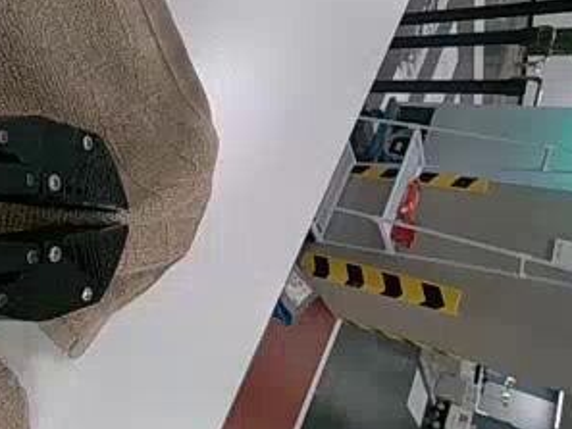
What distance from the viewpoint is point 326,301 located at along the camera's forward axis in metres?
2.573

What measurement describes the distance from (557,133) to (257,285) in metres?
2.331

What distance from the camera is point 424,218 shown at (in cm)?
214.5

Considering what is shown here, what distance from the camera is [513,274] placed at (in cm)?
170.8

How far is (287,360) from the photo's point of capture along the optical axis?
2.353 meters

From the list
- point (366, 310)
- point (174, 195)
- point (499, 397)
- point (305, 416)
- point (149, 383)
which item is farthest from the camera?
point (499, 397)

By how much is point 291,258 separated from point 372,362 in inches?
146.72

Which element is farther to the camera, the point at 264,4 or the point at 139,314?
the point at 264,4

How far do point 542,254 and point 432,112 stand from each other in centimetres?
106.3

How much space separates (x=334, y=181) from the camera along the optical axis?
88.97 inches

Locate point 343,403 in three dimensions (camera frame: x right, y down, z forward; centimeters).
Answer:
(45.3, 150.0, 332.6)

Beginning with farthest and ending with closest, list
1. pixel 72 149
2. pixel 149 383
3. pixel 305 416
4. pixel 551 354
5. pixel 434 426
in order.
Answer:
pixel 434 426
pixel 305 416
pixel 551 354
pixel 149 383
pixel 72 149

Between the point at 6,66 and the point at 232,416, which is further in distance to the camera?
the point at 232,416

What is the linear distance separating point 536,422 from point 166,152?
524.78 inches

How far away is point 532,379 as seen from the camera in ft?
7.290

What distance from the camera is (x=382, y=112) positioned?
8.721ft

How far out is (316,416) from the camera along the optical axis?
285.2 cm

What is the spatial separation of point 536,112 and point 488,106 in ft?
0.790

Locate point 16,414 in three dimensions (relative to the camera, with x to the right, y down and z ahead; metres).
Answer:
(-0.132, 0.098, 0.197)

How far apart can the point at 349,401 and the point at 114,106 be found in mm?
3619

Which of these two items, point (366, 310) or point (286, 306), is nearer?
point (286, 306)

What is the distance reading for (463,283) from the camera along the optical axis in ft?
6.230

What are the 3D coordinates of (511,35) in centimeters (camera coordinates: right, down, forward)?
(102.0, -81.5, 193.3)
